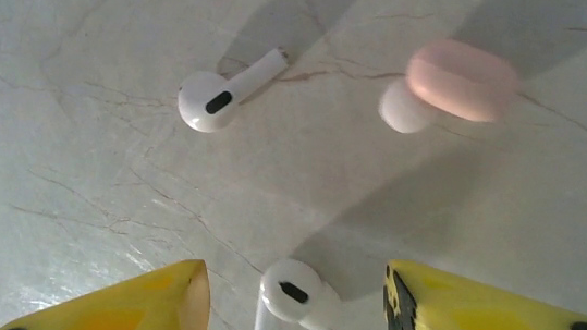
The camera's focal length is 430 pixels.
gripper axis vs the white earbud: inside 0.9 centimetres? no
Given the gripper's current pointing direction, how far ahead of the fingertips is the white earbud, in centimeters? 1.8
